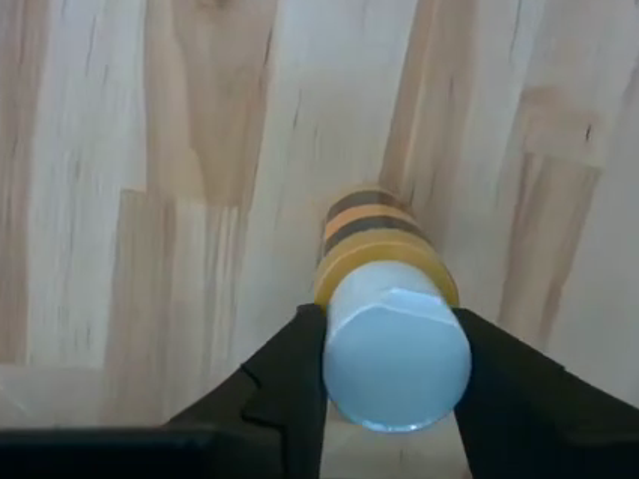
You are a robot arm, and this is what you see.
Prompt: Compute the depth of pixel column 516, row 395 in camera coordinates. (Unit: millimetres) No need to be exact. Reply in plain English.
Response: Somewhere near 68 mm.

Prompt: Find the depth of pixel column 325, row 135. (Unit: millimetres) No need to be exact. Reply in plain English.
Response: I'd say 170 mm.

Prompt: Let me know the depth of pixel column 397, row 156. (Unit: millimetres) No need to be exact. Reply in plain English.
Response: Depth: 175 mm.

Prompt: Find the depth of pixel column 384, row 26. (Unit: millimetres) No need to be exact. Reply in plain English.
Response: 162 mm from the camera.

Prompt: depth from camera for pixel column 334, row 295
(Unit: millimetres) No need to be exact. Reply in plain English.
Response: Pixel column 334, row 295 sits about 102 mm away.

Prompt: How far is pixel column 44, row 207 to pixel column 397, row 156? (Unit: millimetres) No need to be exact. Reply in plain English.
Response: Roughly 121 mm.

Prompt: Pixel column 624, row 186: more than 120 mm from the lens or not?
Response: Yes

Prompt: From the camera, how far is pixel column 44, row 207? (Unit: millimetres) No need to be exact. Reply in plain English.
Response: It's roughly 164 mm from the lens.

